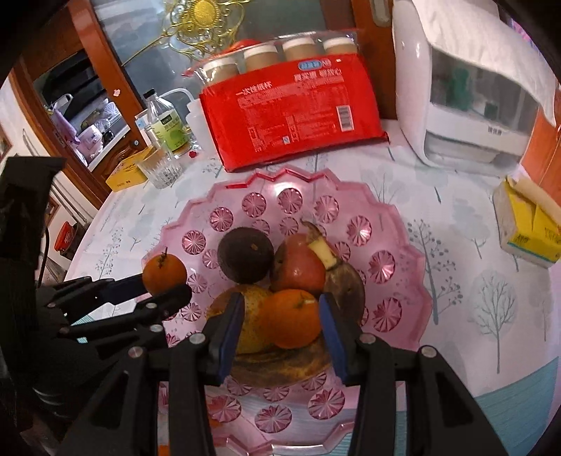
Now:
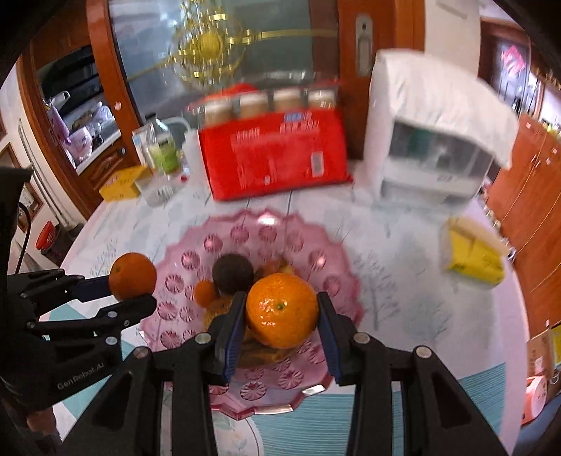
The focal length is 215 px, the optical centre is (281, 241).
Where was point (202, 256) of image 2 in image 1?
[208, 236]
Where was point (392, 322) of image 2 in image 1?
[454, 312]
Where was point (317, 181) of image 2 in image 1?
[347, 139]
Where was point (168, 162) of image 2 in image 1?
[174, 139]
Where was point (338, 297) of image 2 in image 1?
[393, 280]
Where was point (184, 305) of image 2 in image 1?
hidden
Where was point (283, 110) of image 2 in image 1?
[297, 58]
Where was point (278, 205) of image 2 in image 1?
[302, 165]
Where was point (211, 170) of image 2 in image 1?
[218, 136]
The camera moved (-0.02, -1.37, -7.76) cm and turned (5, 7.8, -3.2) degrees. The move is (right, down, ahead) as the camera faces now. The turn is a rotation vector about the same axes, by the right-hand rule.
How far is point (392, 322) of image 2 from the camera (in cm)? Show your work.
Match in image 1: (454, 312)
Lens distortion: too large to triangulate
Depth ≈ 25.6 cm
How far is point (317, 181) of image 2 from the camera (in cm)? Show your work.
Match in image 1: (347, 139)
Lens distortion: too large to triangulate
Depth ≈ 41.1 cm
